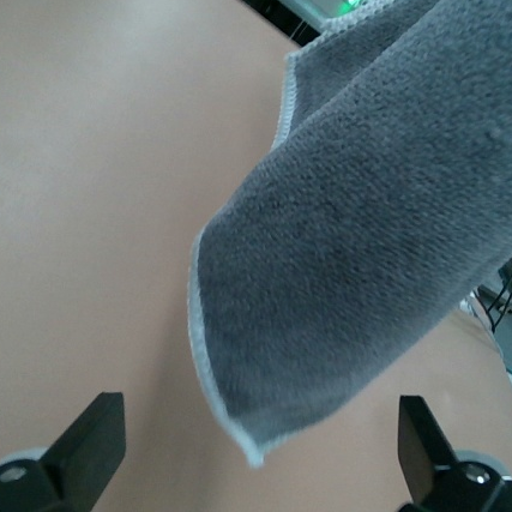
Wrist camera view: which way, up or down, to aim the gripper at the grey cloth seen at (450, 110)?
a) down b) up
b

